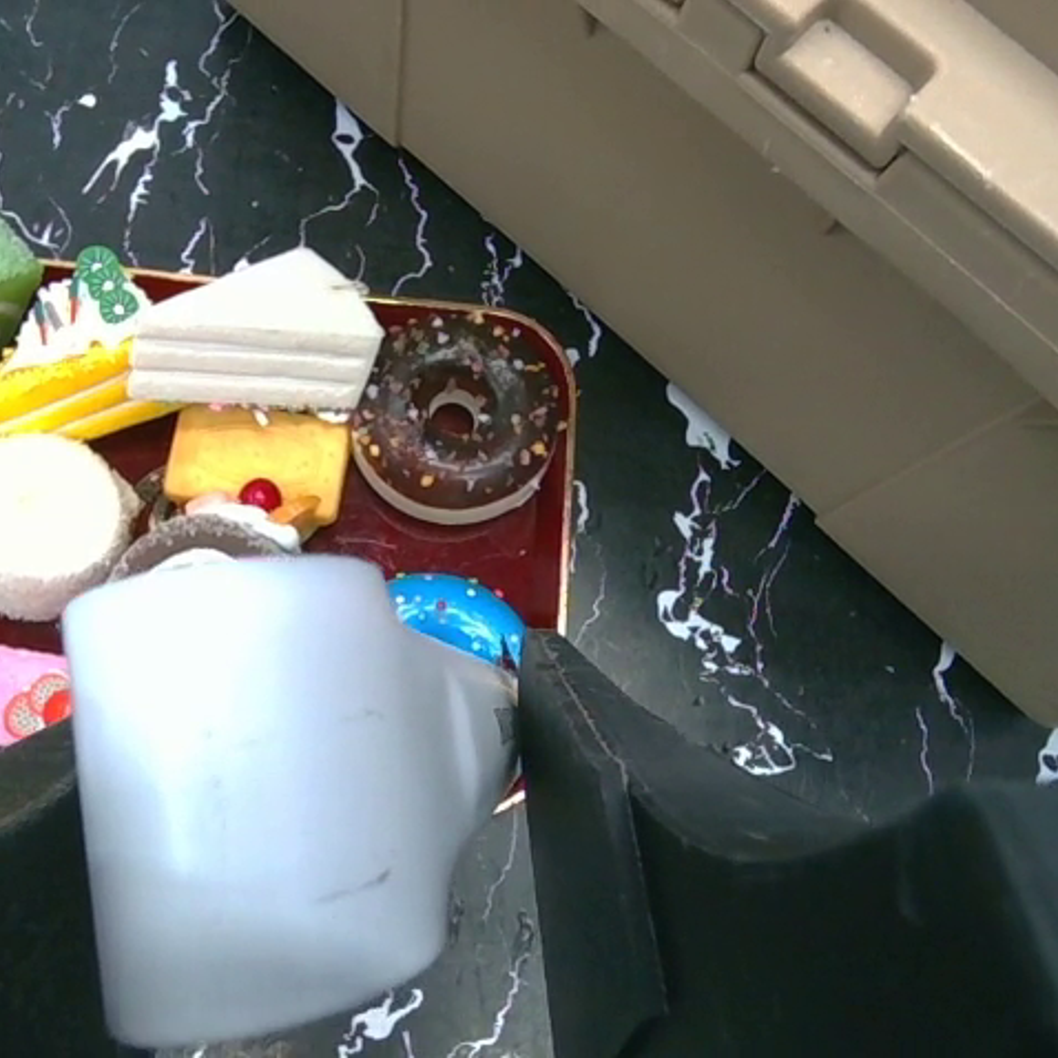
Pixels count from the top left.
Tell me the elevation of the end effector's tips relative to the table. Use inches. 6.6 inches
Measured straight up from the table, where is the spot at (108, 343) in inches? 1.9 inches
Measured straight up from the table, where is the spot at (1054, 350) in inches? 6.5 inches
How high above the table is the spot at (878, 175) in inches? 6.6 inches
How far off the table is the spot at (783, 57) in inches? 7.0 inches
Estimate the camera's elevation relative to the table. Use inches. 12.5 inches
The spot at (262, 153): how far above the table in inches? 0.0 inches
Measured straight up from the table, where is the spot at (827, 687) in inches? 0.0 inches
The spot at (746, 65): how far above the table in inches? 6.7 inches
